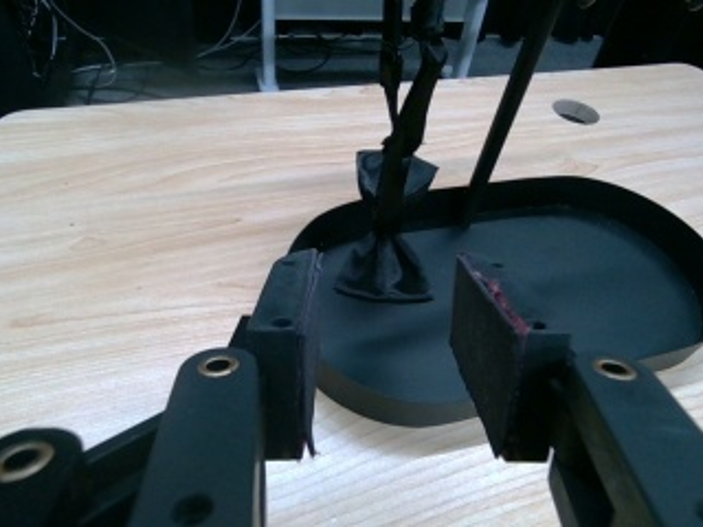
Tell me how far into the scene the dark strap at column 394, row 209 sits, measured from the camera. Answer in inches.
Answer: 9.6
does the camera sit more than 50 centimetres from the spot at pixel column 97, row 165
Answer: Nope
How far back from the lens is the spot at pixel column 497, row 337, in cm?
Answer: 8.1
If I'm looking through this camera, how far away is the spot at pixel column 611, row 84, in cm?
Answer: 56.5
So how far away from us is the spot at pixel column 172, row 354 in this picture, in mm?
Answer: 265
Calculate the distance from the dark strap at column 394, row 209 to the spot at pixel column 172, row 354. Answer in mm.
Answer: 147
